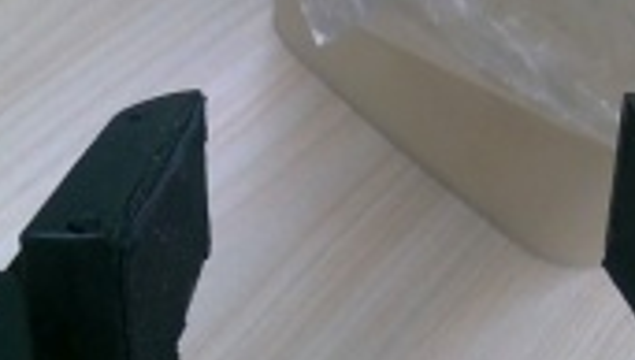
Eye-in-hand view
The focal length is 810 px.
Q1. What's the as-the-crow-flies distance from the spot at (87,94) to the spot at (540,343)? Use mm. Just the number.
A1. 151

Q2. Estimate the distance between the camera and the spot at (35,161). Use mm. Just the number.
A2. 236

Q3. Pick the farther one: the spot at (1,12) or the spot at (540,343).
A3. spot at (1,12)

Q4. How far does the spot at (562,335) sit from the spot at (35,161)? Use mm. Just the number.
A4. 156

